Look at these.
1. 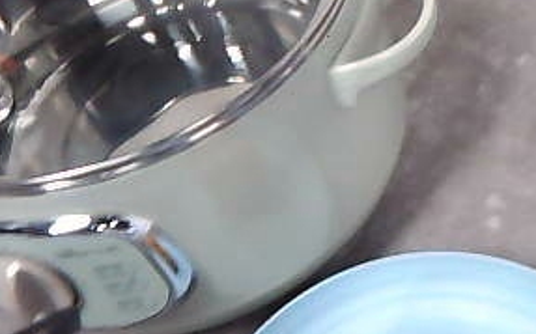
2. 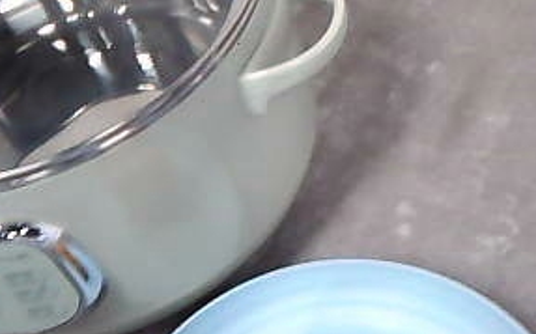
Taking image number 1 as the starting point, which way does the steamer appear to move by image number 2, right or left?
Left
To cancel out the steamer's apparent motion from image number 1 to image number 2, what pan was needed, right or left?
Left
